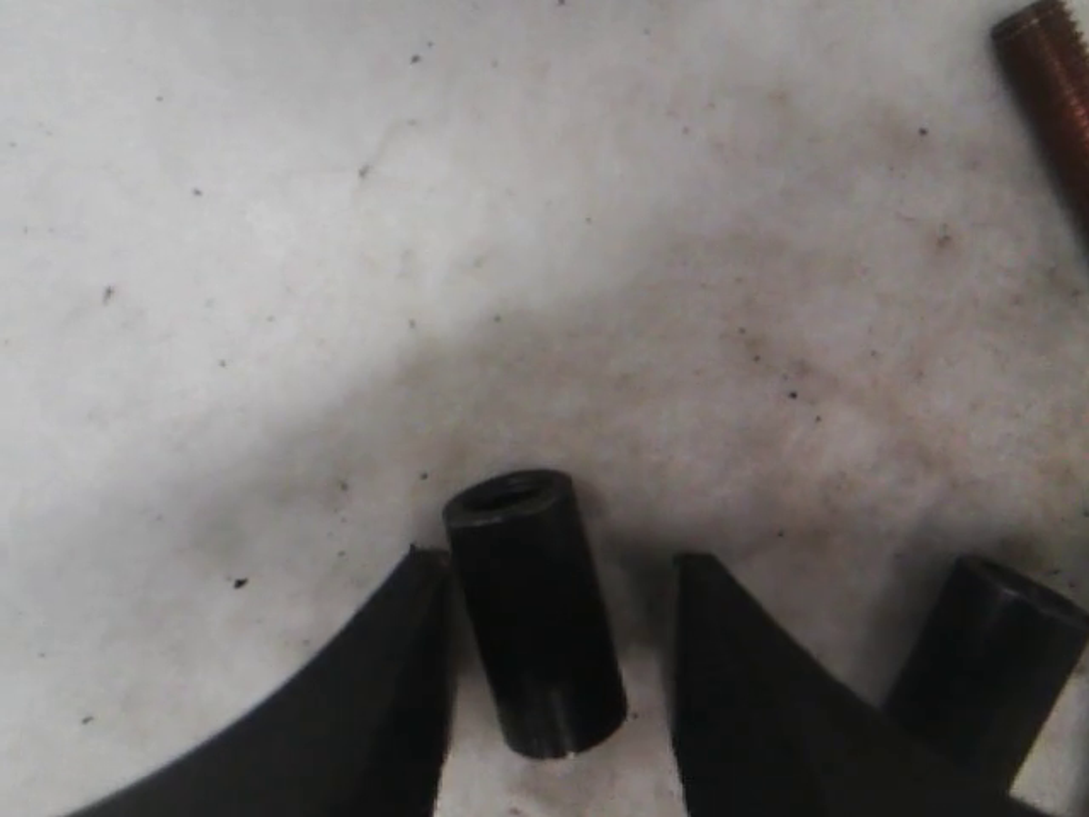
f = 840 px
Q1. The black sleeve at pixel column 531, row 615 — how wide is it in reality? Round it.
A1. 2 cm

Q2. Tell me how long the black sleeve at pixel column 531, row 615 is, end to end. Round it.
A2. 4 cm

